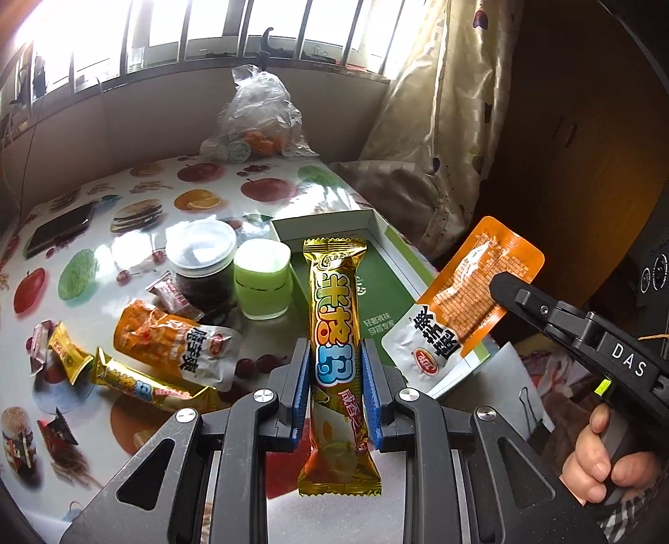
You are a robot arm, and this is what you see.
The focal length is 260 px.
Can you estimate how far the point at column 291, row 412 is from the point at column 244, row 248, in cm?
16.9 cm
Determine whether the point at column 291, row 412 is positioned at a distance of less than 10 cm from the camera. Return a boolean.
True
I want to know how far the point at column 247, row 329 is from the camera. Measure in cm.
23.3 cm
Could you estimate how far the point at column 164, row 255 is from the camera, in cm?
26.7 cm
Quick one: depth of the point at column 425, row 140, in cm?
61.9 cm
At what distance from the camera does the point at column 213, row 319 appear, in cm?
23.1 cm
